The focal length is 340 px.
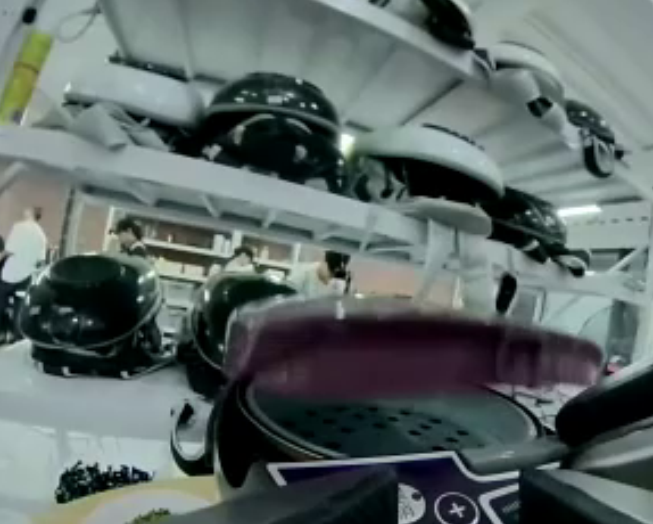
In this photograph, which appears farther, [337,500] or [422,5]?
[422,5]

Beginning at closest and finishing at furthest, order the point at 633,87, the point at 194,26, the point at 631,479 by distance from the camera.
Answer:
the point at 631,479
the point at 194,26
the point at 633,87

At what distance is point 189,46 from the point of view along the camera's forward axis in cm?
96.7

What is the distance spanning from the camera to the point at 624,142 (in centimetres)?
212.5

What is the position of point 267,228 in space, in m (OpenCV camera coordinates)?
(-0.180, -0.100, 1.100)

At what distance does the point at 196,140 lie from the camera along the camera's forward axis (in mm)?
702

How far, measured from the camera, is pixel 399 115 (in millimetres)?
1098

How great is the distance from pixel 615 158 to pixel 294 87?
99.5 centimetres

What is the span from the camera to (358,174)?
0.79 meters

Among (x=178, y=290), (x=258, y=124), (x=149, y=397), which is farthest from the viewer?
(x=178, y=290)

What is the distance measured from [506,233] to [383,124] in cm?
64.1

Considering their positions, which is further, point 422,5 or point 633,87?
point 633,87

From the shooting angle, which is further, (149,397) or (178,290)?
(178,290)

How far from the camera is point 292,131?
2.022 feet

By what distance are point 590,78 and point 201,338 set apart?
2.50 meters

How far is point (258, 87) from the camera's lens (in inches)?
25.60

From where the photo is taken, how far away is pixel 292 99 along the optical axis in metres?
0.65

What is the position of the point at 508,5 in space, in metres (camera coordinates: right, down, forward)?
(0.787, -1.330, 1.375)

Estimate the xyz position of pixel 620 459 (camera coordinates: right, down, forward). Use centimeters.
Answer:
(8.6, 6.1, 6.8)

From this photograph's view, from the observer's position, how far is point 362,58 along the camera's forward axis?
0.82m

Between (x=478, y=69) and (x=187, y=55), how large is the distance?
84.4 cm

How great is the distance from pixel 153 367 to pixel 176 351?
0.213 feet

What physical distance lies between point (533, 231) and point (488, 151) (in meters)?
0.51
